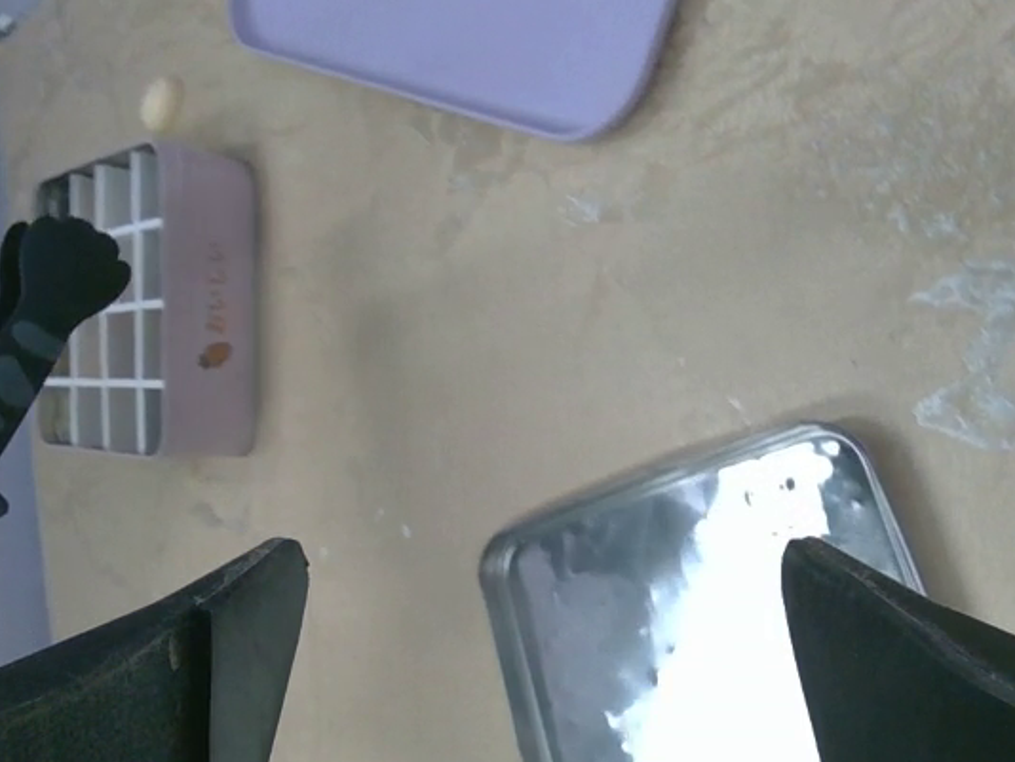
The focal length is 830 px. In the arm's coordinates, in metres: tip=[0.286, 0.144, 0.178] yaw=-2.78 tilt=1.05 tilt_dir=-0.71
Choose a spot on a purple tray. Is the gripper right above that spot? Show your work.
Purple tray: at (533, 65)
Where the gripper would land: (861, 501)
Gap right in the picture ~ -0.141 m
Gap up in the picture ~ 0.183 m
Picture right, in the arm's axes = (cos(yaw), sin(yaw)) = (cos(-2.78), sin(-2.78)) = (-0.935, -0.354)
Picture up, in the arm's axes = (-sin(yaw), cos(yaw)) = (0.354, -0.935)
Move = gap right * picture right + gap up * picture up = -0.141 * (-0.935, -0.354) + 0.183 * (0.354, -0.935) = (0.197, -0.121) m
Goal = tip + move = (0.286, 0.144) + (0.197, -0.121) = (0.483, 0.023) m
Length of the move = sqrt(0.197**2 + (-0.121)**2) = 0.231 m
Lined up (within 0.02 m)? 0.231 >= 0.02, so no
